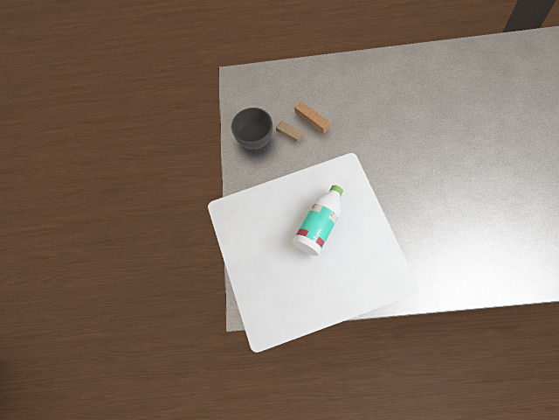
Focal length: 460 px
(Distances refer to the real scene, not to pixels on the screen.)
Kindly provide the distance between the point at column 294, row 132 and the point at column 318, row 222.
10.8 inches
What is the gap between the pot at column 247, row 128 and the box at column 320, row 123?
2.9 inches
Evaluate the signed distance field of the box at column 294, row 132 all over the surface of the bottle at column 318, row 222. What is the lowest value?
6.5 inches
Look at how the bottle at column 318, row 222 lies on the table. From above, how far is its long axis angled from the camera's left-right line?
61°
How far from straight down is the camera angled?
23°
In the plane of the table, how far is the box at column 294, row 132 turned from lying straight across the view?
35°
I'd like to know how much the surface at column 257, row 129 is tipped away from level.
0°
